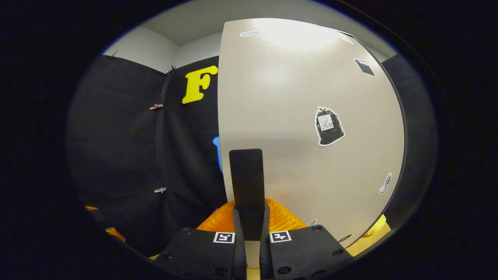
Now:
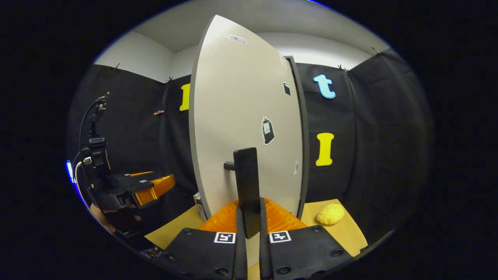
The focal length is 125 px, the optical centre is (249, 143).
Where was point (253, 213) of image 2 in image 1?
on the gripper
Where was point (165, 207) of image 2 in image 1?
[166, 220]
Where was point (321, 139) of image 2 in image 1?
hidden
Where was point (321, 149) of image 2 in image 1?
hidden
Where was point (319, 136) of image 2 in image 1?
hidden
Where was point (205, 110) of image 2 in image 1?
moved
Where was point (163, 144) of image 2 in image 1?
[161, 145]
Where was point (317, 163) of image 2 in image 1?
hidden
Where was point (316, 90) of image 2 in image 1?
hidden
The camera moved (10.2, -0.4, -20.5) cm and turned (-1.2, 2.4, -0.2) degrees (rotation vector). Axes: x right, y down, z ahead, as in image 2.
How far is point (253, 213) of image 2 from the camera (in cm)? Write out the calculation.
In image 1: it moves with the camera, so can't triangulate
Depth ≈ 10.6 cm
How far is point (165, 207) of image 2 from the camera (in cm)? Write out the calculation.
In image 1: (166, 220)
Lens distortion: too large to triangulate
Depth ≈ 80.7 cm
